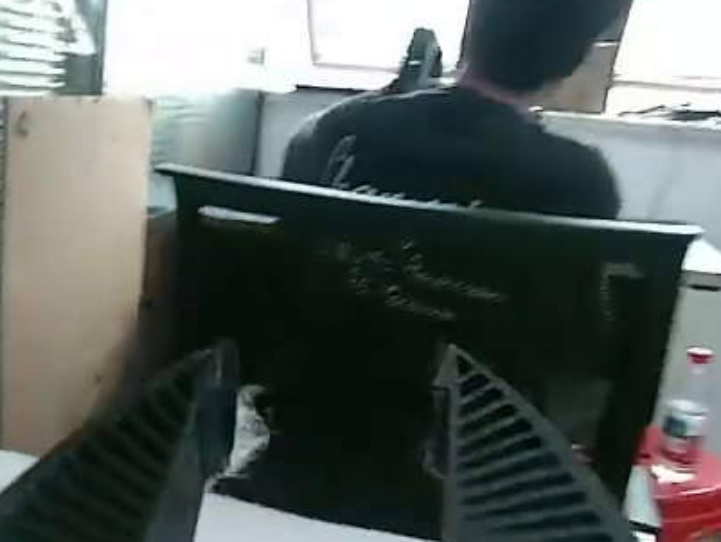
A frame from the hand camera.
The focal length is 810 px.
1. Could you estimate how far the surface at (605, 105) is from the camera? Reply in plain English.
The camera is separated from the surface at (605, 105) by 2.2 m.
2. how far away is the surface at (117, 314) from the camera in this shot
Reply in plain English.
The distance between the lens and the surface at (117, 314) is 1.6 m.
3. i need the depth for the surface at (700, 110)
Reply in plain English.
From where the picture was taken, the surface at (700, 110) is about 2.2 m away.
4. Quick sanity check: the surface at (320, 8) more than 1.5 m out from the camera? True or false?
true
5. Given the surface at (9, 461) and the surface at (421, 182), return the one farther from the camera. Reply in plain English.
Checking the surface at (9, 461) against the surface at (421, 182), the farther from the camera turns out to be the surface at (421, 182).
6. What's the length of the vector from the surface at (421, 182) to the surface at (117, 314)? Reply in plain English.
The distance separating the surface at (421, 182) and the surface at (117, 314) is roughly 0.9 m.
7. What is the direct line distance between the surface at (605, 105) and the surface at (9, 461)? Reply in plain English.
The direct distance between the surface at (605, 105) and the surface at (9, 461) works out to 1.9 m.
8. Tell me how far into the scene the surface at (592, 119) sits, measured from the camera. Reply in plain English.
The surface at (592, 119) has a depth from the camera of 2.2 m.
